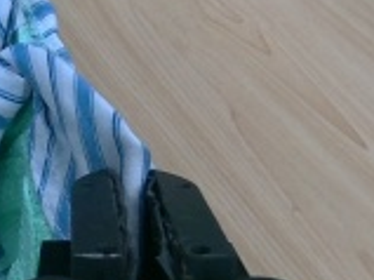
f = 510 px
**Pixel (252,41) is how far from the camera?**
30.4 cm.

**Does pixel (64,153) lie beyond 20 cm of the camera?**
No.

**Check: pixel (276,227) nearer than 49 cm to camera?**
Yes.

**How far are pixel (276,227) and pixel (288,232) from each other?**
0.6 cm.

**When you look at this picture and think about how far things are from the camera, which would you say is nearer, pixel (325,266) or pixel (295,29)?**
Pixel (325,266).

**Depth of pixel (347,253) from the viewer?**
24.7 cm.

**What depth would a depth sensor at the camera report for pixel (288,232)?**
24.2 cm.

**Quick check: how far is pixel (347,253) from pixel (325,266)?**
1.5 cm.

